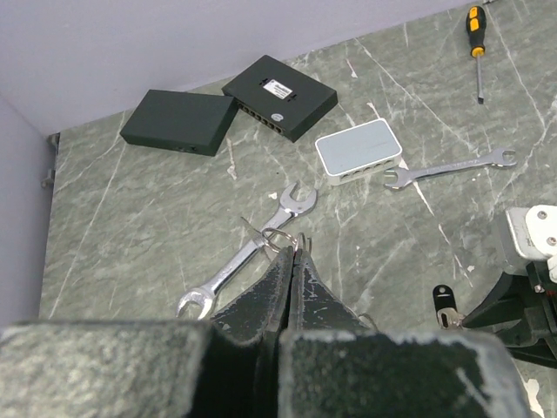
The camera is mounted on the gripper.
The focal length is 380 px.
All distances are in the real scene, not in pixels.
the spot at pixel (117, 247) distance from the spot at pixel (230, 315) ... 19.0 in
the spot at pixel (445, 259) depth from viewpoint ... 16.2 in
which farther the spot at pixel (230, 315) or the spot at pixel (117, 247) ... the spot at pixel (117, 247)
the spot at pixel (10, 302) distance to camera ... 19.4 in
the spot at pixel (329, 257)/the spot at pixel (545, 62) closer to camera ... the spot at pixel (329, 257)
